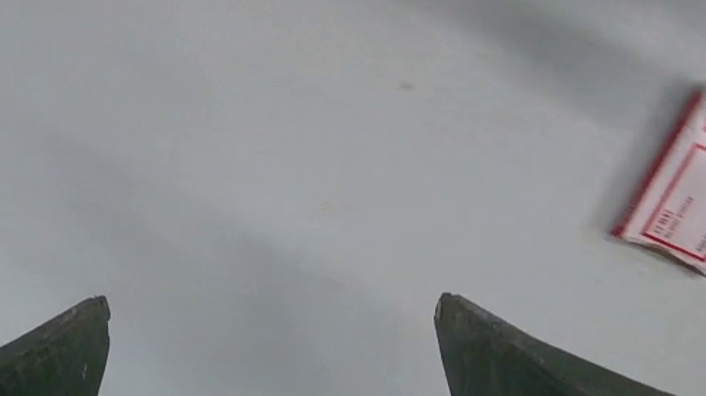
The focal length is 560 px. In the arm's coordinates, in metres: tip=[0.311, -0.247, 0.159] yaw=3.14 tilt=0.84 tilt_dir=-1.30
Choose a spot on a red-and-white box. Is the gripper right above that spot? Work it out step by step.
Red-and-white box: pixel (680, 212)
Going straight down, the gripper lands at: (357, 218)
Offset right in the picture: about 0.138 m
Offset up in the picture: about 0.005 m
Picture right, in the arm's axes = (cos(yaw), sin(yaw)) = (cos(3.14), sin(3.14)) = (-1.000, 0.002)
Picture up, in the arm's axes = (-sin(yaw), cos(yaw)) = (-0.002, -1.000)
Move = offset right * picture right + offset up * picture up = 0.138 * (-1.000, 0.002) + 0.005 * (-0.002, -1.000) = (-0.138, -0.005) m
Goal = tip + move = (0.311, -0.247) + (-0.138, -0.005) = (0.173, -0.252) m
Length of the move = sqrt((-0.138)^2 + (-0.005)^2) = 0.138 m
Lined up (within 0.02 m)? 0.138 >= 0.02, so no
